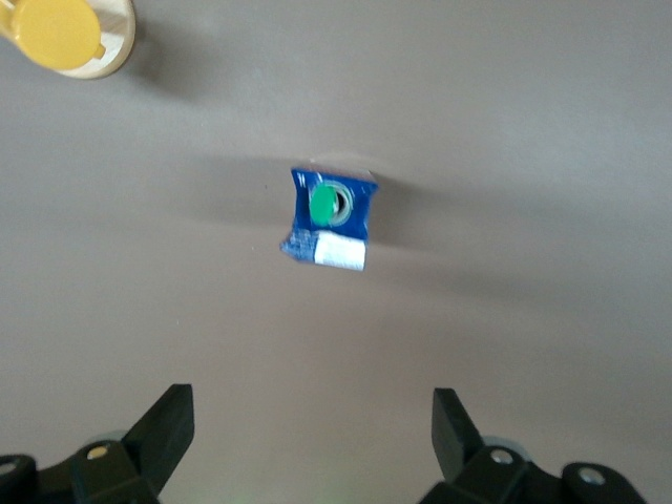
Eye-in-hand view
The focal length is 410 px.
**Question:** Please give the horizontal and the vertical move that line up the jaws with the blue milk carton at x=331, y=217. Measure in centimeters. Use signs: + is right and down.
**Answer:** [0.4, -7.9]

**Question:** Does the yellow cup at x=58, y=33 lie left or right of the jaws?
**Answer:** left

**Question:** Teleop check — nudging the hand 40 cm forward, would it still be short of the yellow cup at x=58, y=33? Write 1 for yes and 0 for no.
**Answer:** 0

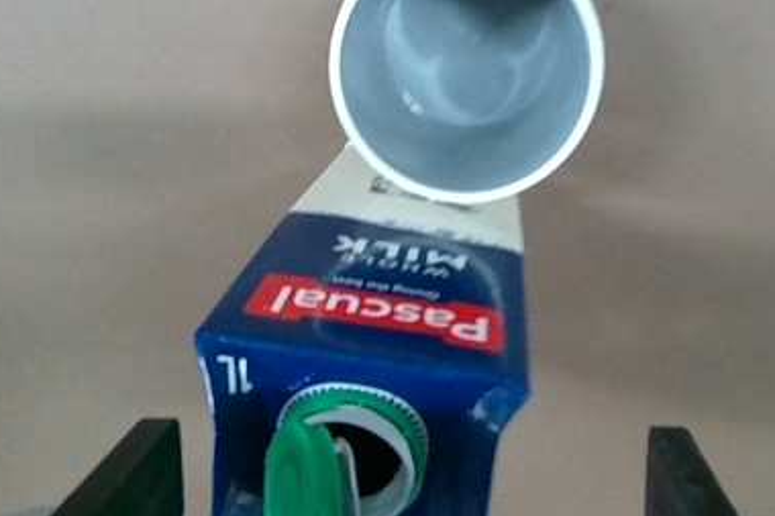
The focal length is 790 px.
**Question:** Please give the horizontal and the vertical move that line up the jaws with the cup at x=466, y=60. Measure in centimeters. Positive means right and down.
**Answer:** [1.0, -9.3]

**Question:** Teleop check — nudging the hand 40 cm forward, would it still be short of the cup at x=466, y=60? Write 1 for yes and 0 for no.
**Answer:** 0

